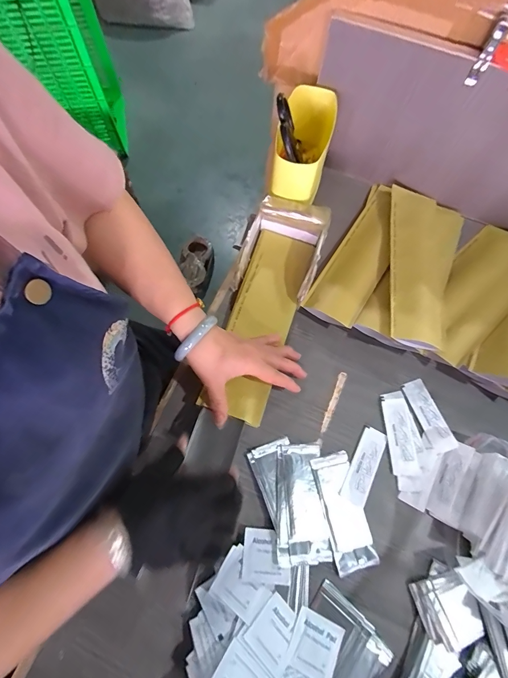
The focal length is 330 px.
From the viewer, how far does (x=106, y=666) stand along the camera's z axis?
0.33 m

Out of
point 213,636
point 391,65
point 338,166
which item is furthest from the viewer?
point 338,166

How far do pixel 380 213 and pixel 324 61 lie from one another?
8.75 inches

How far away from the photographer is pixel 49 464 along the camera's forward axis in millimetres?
225

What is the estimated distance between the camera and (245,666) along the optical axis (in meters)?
0.32

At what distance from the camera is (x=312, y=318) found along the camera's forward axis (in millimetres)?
474

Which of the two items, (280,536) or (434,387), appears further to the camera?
(434,387)

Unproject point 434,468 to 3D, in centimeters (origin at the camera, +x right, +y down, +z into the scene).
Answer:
(22.3, 15.9, 40.8)

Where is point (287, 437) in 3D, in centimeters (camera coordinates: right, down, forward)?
(4.2, 12.4, 41.5)

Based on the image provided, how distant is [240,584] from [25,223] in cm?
38.0

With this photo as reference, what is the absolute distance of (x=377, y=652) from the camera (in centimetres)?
34.2

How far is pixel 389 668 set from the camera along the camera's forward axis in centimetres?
34.0

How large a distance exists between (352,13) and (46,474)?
581mm

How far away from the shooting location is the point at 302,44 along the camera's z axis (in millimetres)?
455

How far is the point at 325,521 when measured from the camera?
1.251 feet

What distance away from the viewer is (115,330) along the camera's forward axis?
0.27 meters

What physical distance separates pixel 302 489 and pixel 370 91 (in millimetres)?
529

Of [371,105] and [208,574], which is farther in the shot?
[371,105]

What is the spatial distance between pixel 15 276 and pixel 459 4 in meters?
0.53

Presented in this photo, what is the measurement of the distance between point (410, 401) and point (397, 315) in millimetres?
115

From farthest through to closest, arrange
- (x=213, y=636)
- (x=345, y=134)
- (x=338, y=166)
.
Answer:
(x=338, y=166) → (x=345, y=134) → (x=213, y=636)

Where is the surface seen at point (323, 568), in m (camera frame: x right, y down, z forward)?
(0.077, 0.257, 0.369)

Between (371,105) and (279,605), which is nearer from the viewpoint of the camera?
(279,605)
